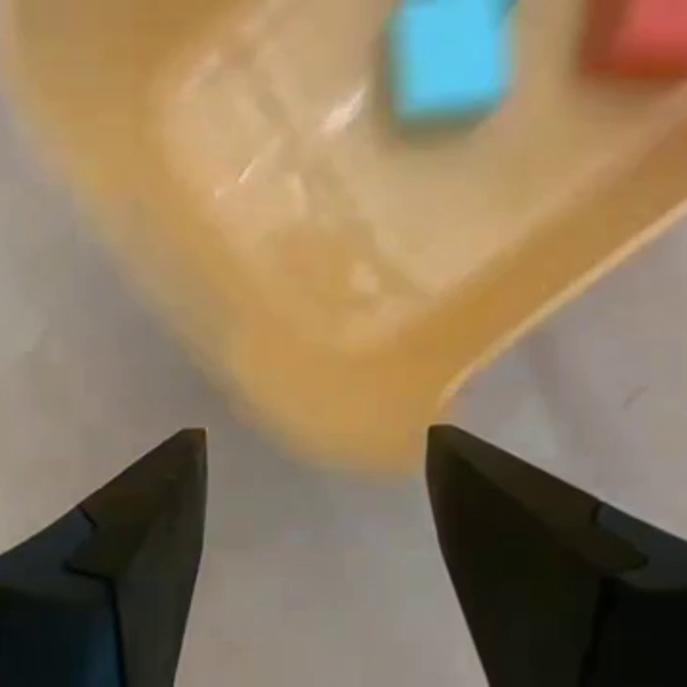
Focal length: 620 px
> Is the pixel column number of the red block located at [659, 39] lower than that of the image's centre column?
no
> Consider two statements: the light-blue block located at [451, 69] is to the right of the red block located at [659, 39], and the light-blue block located at [451, 69] is to the left of the red block located at [659, 39]. Which statement holds, the first claim or the second claim?
the second claim
